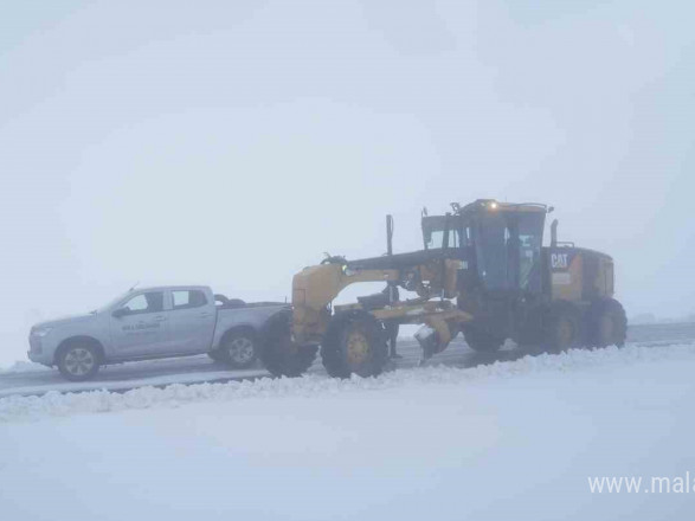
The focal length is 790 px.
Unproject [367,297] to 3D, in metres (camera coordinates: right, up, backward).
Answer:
(0.40, -0.74, -15.66)

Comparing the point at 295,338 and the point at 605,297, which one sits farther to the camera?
the point at 605,297

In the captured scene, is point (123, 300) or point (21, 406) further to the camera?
point (123, 300)

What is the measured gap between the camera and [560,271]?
18.6 m

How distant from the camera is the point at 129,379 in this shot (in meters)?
16.1

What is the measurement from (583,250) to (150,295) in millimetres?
10245

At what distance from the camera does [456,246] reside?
55.9ft

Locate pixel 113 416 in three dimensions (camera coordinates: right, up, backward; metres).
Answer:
(-3.20, -2.13, -11.00)

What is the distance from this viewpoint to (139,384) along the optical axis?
49.6ft

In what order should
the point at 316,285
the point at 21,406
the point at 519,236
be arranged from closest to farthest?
the point at 21,406 → the point at 316,285 → the point at 519,236

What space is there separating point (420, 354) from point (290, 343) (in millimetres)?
4664

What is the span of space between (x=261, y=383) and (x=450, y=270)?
4814mm

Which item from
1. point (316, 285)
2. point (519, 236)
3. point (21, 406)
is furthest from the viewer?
point (519, 236)

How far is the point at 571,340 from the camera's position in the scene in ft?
58.4

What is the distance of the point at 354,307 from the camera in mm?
15088

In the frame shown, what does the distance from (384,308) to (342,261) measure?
1224 millimetres

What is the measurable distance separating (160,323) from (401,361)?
17.4 feet

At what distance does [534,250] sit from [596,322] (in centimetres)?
233

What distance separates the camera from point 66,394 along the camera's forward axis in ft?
43.2

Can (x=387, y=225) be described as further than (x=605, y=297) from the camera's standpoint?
No

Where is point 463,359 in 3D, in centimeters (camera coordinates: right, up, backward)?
(260, -222, -1768)

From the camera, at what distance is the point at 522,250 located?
17.8 meters

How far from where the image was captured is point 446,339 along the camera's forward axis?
1548 centimetres
